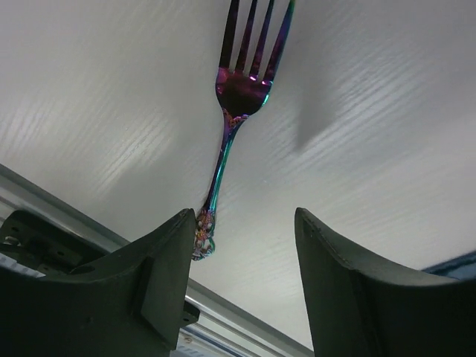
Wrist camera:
Q1. What distance lies between the fork and the tips of the gripper? Use mm. Tell me briefly.
A1. From the fingertips, the distance to the fork comes to 62 millimeters.

